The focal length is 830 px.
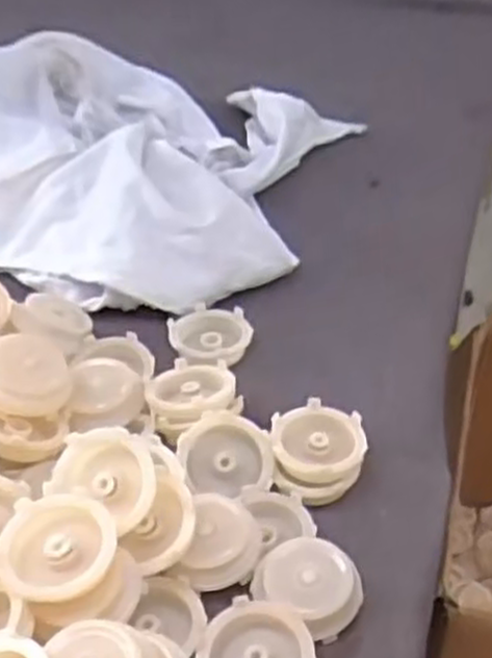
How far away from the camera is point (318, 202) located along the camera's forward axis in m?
0.744

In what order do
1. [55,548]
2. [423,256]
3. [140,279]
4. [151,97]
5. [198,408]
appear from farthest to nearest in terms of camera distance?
[151,97] → [423,256] → [140,279] → [198,408] → [55,548]

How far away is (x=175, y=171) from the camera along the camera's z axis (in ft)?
2.081

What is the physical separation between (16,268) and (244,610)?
35.1cm

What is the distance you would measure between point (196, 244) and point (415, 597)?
298mm

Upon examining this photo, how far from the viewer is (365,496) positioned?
1.549 ft

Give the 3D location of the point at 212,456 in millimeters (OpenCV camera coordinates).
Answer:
(-19, 73, 475)

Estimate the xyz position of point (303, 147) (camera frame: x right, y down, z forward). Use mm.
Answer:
(55, -168, 814)

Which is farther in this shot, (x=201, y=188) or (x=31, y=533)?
(x=201, y=188)

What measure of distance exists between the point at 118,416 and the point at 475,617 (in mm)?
416

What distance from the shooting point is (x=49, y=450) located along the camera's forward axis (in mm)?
474

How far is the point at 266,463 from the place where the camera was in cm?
46.4

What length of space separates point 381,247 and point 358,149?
0.844ft

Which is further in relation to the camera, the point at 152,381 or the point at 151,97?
the point at 151,97

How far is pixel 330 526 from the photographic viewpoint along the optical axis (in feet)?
1.497

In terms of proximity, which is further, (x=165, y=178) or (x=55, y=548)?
(x=165, y=178)

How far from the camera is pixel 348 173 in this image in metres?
0.837

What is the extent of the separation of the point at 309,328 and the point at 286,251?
2.94 inches

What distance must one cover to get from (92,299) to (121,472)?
0.686 feet

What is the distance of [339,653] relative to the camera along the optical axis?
0.388 m

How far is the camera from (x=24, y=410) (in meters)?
0.478

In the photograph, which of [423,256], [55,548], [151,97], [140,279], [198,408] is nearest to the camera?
[55,548]

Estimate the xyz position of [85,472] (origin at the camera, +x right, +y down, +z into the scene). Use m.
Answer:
(-0.079, 0.071, 0.416)
